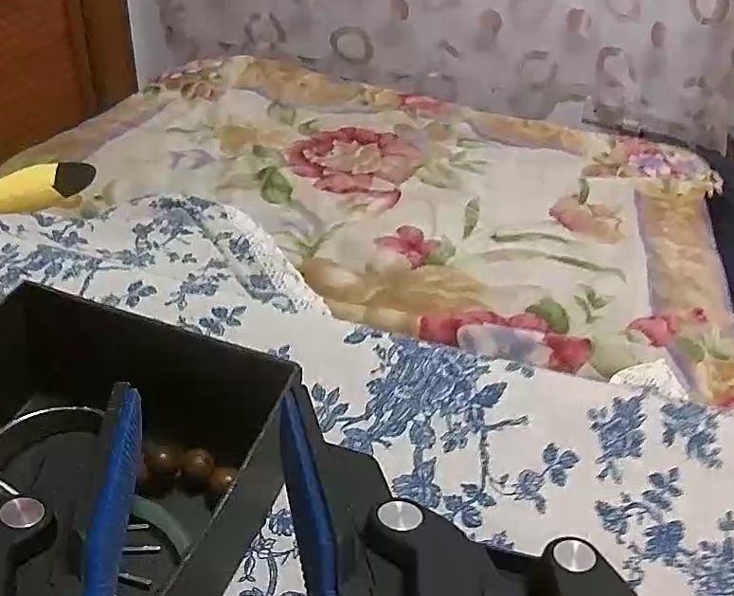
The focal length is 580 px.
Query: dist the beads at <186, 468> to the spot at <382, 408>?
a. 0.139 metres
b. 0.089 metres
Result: b
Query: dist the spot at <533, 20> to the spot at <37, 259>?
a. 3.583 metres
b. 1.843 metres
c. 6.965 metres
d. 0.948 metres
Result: b
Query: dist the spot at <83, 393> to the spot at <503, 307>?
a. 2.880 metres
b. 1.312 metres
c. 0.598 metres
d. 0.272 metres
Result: c
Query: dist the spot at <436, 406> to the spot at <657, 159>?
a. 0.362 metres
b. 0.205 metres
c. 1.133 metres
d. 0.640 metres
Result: c
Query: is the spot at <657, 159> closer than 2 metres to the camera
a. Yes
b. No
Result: a
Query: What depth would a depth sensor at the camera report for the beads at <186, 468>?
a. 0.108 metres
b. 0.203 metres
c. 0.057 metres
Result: b
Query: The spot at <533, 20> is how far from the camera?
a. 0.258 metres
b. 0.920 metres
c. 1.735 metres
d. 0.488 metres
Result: c
